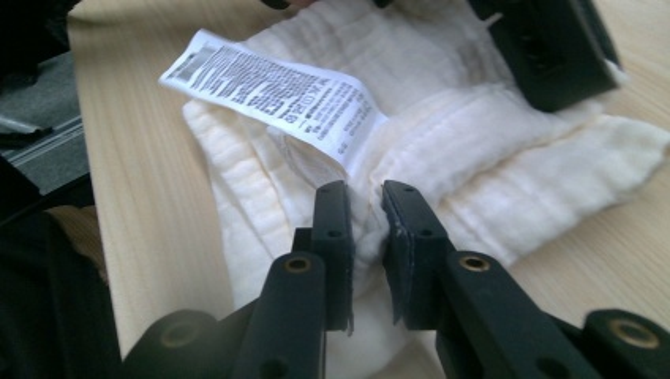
**From the camera, how far is the cloth at x=441, y=142, in cm? Answer in a sentence.**
That's 10.7 centimetres.

**So how far away from us is the white label at x=272, y=93 in this picture, in cm? Tell me briefly.**
Looks like 14.4 centimetres.

**Which of the surface at x=106, y=27 and the surface at x=628, y=327 is at the front, depth-wise? Answer in a sentence.**
The surface at x=628, y=327 is in front.

**Range to the surface at x=601, y=253, in cm? Tell me briefly.**
Around 10.6 centimetres.

